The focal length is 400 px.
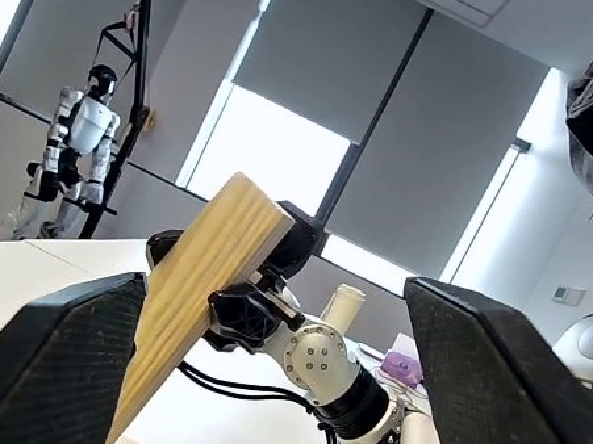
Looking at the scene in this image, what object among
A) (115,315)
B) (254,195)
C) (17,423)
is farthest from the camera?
(254,195)

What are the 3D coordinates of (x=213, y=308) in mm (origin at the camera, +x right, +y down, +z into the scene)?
(-41, 43, 194)

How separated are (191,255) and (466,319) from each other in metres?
0.160

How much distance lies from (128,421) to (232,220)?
0.385 feet

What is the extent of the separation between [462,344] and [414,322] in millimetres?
23

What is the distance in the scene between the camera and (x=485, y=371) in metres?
0.063

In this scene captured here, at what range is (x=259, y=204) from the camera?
8.13 inches

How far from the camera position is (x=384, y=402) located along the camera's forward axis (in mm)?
318

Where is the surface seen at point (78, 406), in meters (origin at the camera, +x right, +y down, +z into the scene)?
(-0.038, 0.032, 0.066)

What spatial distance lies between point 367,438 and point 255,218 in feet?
0.711

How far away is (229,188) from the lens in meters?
0.212

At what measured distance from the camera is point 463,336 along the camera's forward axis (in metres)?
0.071

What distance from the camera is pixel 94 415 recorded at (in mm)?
71

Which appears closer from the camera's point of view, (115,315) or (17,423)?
(17,423)

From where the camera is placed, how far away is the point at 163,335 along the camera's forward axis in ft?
0.651

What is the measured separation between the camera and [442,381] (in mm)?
79

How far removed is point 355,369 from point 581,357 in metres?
0.163

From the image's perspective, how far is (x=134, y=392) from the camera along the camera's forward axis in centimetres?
19.4

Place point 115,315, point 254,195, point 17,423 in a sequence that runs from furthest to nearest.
point 254,195
point 115,315
point 17,423

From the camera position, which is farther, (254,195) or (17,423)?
(254,195)

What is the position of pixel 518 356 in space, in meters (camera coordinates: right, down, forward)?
(0.033, 0.020, 0.060)

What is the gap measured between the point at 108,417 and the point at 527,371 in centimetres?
7.7
